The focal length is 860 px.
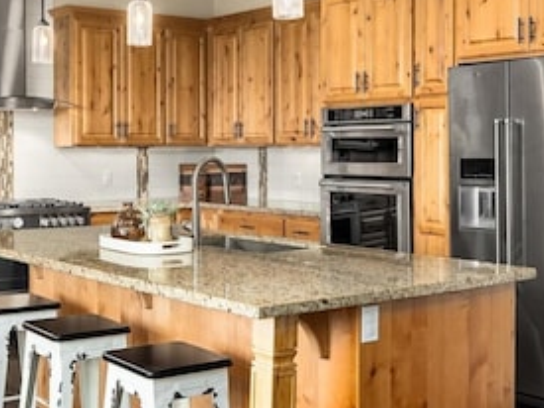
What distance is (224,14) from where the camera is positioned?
24.8 ft

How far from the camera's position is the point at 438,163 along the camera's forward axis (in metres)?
5.10

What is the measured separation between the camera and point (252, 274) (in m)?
2.91

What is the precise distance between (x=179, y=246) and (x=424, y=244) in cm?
218

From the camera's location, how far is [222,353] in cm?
318

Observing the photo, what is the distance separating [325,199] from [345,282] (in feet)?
9.81

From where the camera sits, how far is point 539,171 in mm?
4481

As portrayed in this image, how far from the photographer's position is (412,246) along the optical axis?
17.2ft

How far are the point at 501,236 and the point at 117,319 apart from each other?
210 centimetres

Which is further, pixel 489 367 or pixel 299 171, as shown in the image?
pixel 299 171

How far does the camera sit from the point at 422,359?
2.89 metres

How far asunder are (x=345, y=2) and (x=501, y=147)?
1574 millimetres

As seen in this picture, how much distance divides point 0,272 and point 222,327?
3015mm

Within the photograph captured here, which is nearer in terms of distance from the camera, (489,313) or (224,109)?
(489,313)

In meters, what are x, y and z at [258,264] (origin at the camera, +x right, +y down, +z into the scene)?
(-0.05, 0.22, 3.16)

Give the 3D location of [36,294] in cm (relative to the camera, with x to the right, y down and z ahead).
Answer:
(-120, 46, 432)

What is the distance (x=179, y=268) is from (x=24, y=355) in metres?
0.88

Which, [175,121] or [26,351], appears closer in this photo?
[26,351]

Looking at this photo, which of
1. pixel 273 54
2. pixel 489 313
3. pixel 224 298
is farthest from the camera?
pixel 273 54

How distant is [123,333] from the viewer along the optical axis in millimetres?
3351

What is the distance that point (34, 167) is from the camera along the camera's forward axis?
6777mm

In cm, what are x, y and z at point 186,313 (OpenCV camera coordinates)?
(-33, 42, 334)

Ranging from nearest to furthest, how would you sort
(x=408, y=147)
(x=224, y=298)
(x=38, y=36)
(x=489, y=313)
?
(x=224, y=298) → (x=489, y=313) → (x=38, y=36) → (x=408, y=147)
